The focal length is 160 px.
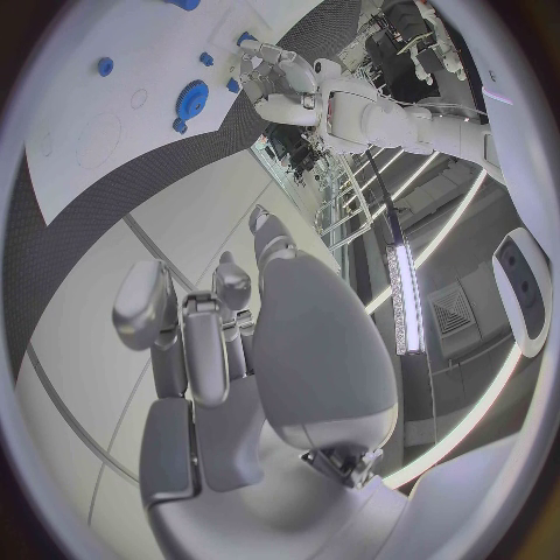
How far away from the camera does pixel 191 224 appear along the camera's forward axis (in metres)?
0.917

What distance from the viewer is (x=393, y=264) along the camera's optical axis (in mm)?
544

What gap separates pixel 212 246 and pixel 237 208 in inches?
11.85

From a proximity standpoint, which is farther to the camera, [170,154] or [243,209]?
[243,209]

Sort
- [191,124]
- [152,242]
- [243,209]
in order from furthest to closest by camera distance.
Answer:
[243,209] > [152,242] > [191,124]

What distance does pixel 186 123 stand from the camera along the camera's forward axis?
0.701 ft

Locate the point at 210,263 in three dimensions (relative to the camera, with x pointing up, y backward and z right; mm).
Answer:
(85, -995, -423)

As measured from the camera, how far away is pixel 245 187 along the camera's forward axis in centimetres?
114.2

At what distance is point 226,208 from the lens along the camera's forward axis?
1060mm

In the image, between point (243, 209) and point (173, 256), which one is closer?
point (173, 256)

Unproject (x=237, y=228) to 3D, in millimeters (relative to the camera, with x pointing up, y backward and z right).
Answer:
(298, -1109, -269)

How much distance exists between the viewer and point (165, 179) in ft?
0.990

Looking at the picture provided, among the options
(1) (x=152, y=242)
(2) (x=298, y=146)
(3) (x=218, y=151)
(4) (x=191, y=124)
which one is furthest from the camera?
(2) (x=298, y=146)

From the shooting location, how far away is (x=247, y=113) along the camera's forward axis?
371mm

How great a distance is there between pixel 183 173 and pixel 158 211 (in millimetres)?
645

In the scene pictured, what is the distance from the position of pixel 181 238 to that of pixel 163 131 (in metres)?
0.799

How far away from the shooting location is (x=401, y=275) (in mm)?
508

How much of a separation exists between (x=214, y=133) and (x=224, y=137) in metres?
0.070

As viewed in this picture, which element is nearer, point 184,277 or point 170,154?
point 170,154

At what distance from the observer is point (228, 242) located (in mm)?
1070

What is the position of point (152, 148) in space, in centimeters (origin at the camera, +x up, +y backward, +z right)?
(18.3, -18.9, -21.3)

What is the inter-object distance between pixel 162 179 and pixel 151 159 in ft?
0.297

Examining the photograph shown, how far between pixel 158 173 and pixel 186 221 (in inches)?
28.17
